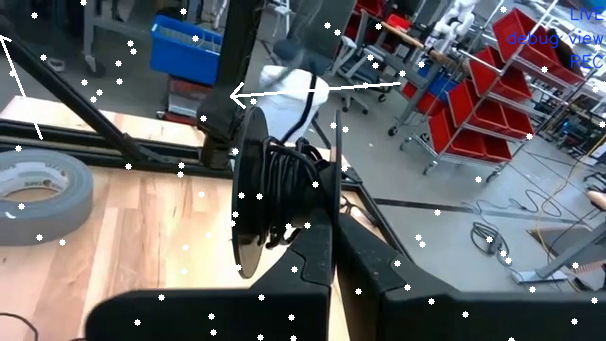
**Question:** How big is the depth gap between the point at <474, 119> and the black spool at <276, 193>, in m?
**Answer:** Depth difference is 2.74 metres.

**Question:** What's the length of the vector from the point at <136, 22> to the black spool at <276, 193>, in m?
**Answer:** My estimate is 2.69 metres.

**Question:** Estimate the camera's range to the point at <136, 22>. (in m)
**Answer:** Estimated at 2.24 metres.

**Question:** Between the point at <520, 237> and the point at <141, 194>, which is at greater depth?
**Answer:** The point at <520, 237> is further away.

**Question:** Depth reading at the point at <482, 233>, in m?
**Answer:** 2.57 metres.

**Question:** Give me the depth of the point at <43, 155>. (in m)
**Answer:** Estimated at 0.44 metres.

